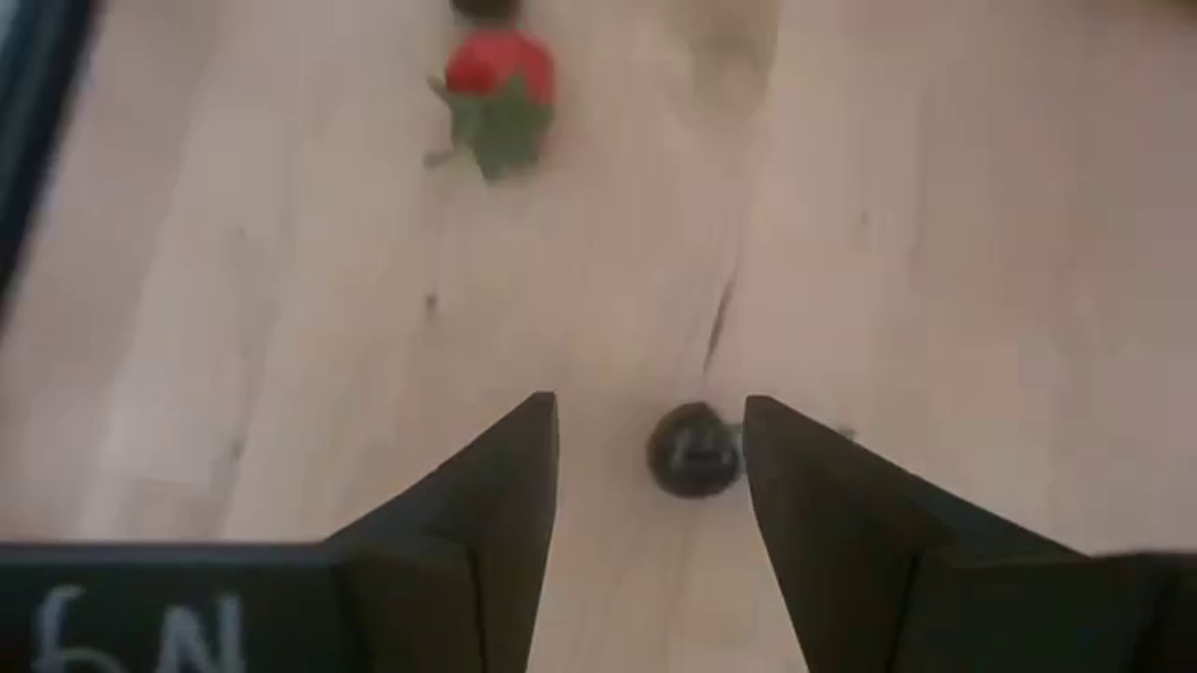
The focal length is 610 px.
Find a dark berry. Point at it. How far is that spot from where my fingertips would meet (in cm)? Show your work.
Where the fingertips would meet: at (655, 436), depth ~ 10.9 cm
Dark berry: at (692, 449), depth ~ 15.4 cm
Forward = object depth - fingertip depth = 15.4 - 10.9 = 4.5 cm
Right of the fingertips ~ 1.4 cm
Down from the fingertips ~ 1.1 cm
Distance = sqrt(forward**2 + right**2 + down**2) = sqrt(4.5**2 + 1.4**2 + 1.1**2) = 4.8 cm
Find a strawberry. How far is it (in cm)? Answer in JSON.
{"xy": [500, 77], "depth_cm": 17.2}
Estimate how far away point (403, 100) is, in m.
0.182
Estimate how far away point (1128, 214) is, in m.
0.162
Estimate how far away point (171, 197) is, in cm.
18.6
